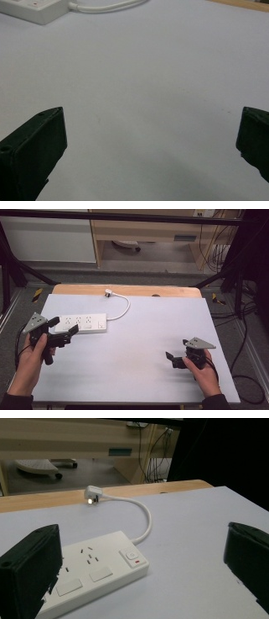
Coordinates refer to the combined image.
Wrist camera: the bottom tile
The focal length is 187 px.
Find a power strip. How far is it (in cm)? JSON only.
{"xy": [92, 568], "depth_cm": 25.9}
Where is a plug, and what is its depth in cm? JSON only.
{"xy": [92, 495], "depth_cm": 42.0}
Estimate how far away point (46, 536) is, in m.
0.080
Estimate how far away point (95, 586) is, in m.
0.237
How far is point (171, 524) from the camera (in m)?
0.418
